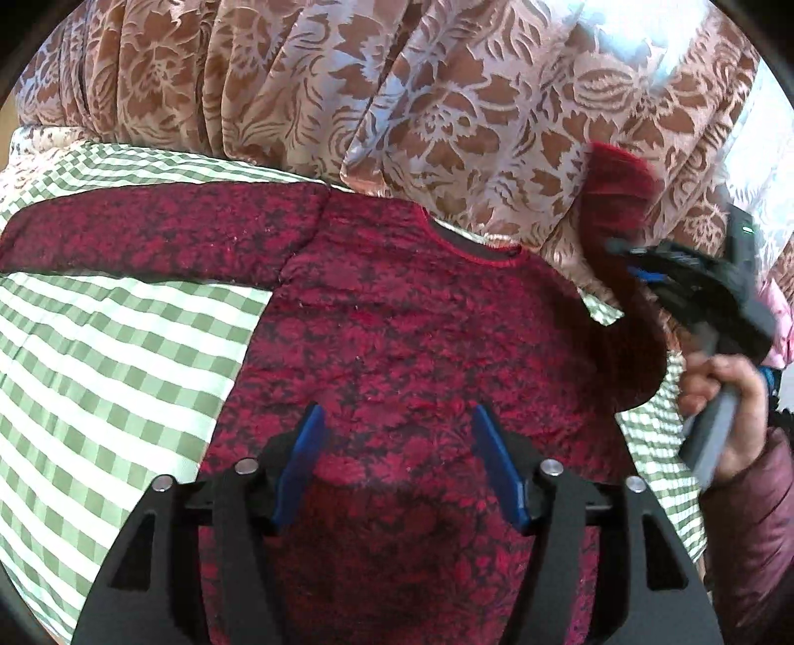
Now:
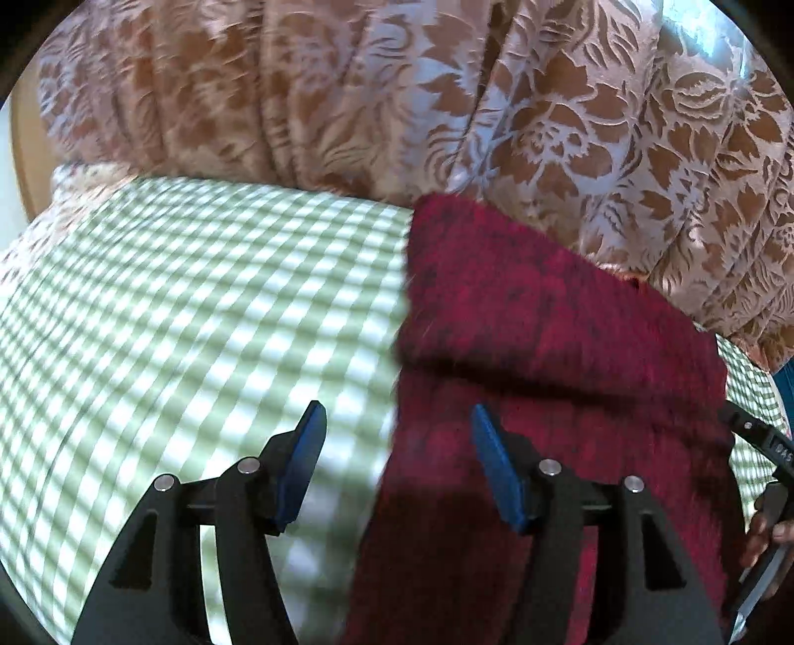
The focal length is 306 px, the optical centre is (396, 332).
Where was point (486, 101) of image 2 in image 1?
[385, 87]
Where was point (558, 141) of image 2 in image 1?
[448, 122]
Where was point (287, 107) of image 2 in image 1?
[222, 86]
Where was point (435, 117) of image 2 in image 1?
[340, 99]
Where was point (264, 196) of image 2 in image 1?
[193, 162]
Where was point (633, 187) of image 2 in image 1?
[525, 166]
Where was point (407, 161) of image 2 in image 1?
[314, 136]
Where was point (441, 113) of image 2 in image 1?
[345, 96]
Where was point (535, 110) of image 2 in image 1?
[433, 96]
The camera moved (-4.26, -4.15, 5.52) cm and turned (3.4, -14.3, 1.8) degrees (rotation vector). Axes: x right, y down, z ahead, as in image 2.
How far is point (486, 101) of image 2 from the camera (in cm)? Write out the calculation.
In image 1: (385, 87)
Lens distortion: too large to triangulate
Depth ≈ 23.2 cm
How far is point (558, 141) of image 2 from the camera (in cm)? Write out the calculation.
In image 1: (448, 122)
Lens distortion: too large to triangulate
Depth ≈ 25.6 cm
